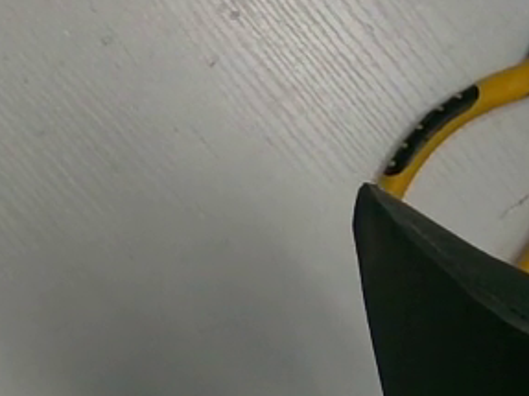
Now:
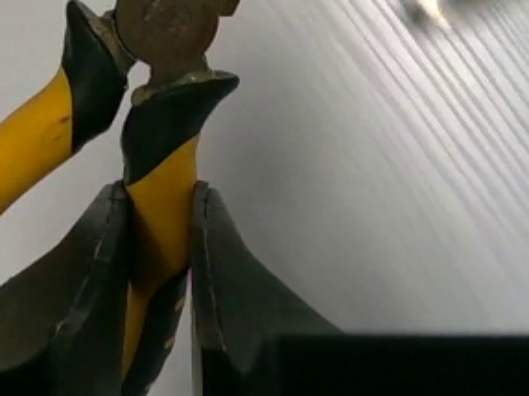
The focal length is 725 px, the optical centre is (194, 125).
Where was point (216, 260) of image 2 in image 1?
on the gripper
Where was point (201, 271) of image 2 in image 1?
on the gripper
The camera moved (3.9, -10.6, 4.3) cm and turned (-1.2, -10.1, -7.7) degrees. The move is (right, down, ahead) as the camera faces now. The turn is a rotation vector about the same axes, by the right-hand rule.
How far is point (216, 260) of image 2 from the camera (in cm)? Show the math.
Same point in image 1: it moves with the camera, so can't triangulate
Estimated depth ≈ 10.2 cm
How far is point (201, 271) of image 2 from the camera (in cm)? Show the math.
Same point in image 1: it moves with the camera, so can't triangulate
Estimated depth ≈ 10.0 cm
